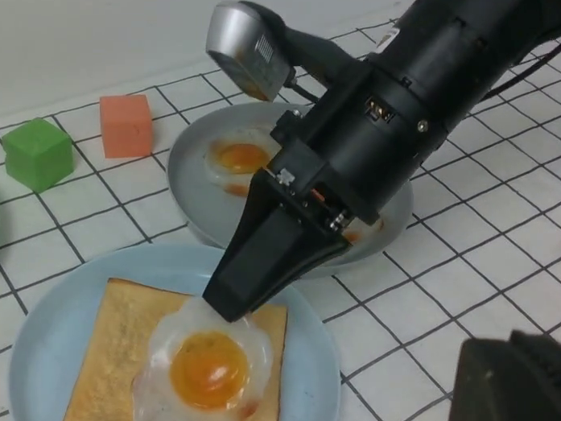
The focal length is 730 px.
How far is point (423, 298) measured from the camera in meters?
0.51

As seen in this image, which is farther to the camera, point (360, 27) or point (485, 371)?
point (360, 27)

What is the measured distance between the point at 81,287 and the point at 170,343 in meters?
0.09

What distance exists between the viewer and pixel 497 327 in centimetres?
49.6

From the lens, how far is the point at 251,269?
349 millimetres

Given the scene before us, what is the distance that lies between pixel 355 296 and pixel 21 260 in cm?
22.4

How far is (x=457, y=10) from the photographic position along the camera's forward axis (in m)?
0.34

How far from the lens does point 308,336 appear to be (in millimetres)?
449

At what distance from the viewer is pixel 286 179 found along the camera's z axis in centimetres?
33.8

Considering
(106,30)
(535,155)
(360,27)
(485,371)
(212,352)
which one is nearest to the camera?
(485,371)

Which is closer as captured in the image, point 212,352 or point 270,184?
point 270,184

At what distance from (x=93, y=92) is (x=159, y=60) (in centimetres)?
6.8

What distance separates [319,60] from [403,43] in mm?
43

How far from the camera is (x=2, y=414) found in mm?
387

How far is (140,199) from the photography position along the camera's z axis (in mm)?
528

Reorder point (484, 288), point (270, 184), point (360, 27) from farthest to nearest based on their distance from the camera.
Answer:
point (360, 27) → point (484, 288) → point (270, 184)

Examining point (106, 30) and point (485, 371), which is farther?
point (106, 30)

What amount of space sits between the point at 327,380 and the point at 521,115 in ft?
1.28

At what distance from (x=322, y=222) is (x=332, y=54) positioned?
3.42 inches

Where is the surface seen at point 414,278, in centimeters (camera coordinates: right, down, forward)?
(9.3, 4.8, 51.7)

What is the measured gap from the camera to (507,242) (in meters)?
0.56

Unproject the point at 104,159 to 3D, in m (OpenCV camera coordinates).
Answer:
(-0.137, -0.039, 0.555)

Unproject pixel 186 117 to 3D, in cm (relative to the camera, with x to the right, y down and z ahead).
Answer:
(-8.0, -8.0, 61.5)
